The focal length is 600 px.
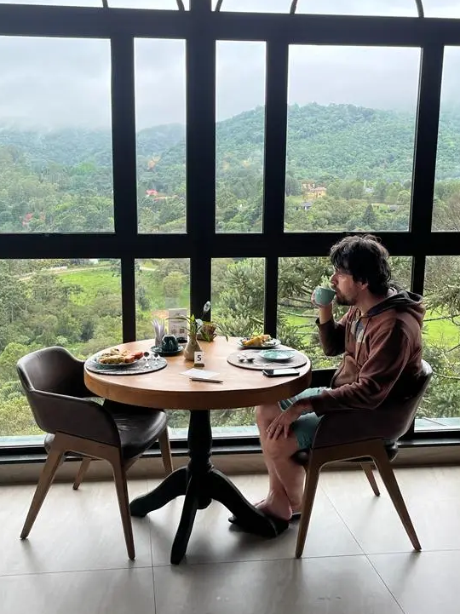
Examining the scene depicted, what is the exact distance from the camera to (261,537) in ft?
8.47

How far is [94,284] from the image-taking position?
3.08 metres

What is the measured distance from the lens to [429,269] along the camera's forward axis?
335 cm

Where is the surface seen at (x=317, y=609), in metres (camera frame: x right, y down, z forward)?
(0.31, 1.09, 2.13)

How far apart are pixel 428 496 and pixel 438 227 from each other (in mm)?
1424

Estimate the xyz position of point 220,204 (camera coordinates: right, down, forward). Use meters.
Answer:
(-0.05, -0.53, 3.14)

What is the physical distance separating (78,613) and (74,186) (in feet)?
6.44

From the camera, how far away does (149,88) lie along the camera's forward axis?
3014 millimetres

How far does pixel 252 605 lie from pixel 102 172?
211cm

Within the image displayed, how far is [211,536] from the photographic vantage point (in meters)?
2.58

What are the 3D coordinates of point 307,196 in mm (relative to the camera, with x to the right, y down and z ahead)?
(411, -586, 3217)

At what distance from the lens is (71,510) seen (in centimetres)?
277

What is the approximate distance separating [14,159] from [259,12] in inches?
56.0

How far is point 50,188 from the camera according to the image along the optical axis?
2.99 metres

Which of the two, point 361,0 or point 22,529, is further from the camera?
point 361,0

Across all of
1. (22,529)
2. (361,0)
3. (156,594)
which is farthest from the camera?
(361,0)

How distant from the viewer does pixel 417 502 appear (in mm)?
2949

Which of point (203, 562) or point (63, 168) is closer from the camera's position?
point (203, 562)

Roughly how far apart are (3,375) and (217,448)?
1208 mm

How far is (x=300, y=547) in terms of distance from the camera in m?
2.44

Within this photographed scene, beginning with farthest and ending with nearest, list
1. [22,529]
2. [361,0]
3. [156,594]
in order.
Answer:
[361,0]
[22,529]
[156,594]

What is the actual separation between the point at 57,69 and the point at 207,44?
749 mm

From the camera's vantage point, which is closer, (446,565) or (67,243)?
(446,565)
